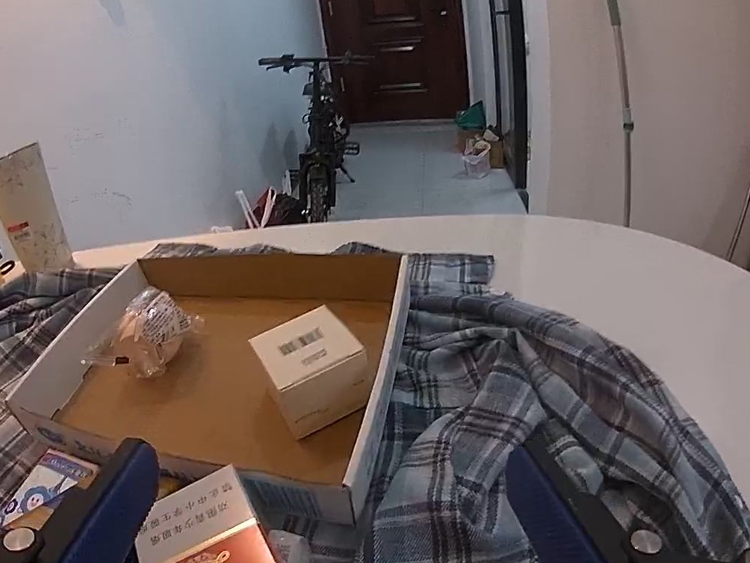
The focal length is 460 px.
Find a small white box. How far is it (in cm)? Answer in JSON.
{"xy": [312, 367], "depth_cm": 23.6}
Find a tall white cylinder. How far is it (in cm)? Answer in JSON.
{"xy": [25, 206], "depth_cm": 43.6}
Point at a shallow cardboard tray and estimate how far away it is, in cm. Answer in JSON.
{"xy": [383, 371], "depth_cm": 23.0}
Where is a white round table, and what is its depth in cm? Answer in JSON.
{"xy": [667, 303], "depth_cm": 30.5}
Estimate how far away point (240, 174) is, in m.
2.064
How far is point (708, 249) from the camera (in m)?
1.257
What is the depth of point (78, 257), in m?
0.546
